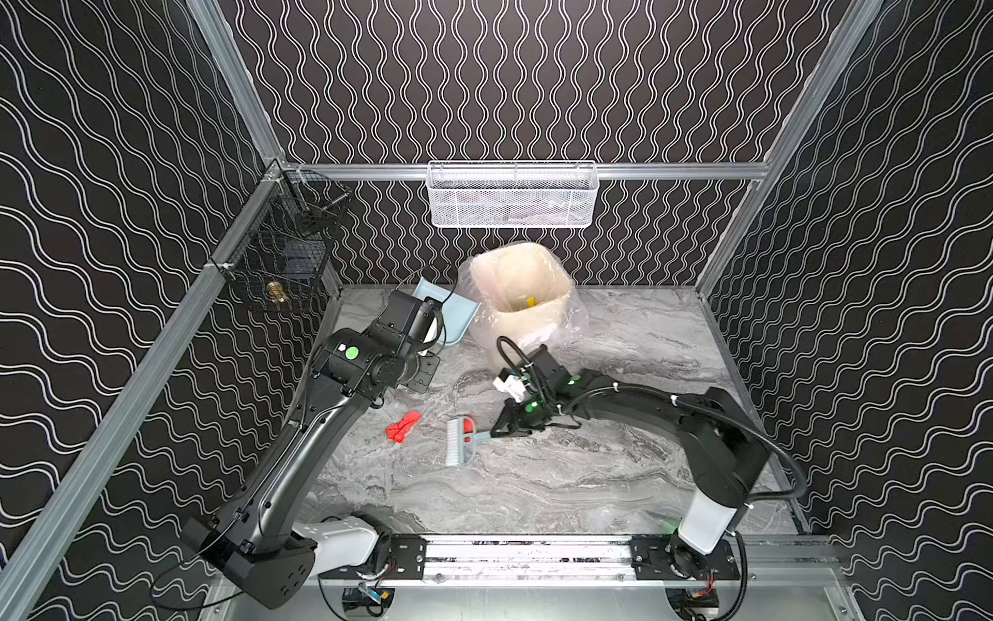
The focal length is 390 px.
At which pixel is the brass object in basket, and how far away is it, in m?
(276, 291), 0.832 m
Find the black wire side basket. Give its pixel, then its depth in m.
(282, 254), 0.932 m
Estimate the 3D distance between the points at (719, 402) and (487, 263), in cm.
59.3
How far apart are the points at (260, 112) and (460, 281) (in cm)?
56.3
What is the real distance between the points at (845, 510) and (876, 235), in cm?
51.2
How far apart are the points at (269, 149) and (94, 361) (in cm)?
58.8
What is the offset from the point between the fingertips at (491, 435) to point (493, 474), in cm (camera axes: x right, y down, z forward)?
0.4, 9.7, 3.4
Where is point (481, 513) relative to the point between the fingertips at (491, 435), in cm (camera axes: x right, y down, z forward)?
-2.1, 16.1, -1.3
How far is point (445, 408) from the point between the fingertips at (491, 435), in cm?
18.6
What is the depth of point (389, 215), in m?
1.08
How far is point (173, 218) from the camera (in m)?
0.65
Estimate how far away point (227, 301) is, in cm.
78.1
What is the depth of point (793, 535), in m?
0.79
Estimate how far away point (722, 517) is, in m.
0.55
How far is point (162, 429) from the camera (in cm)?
63.0
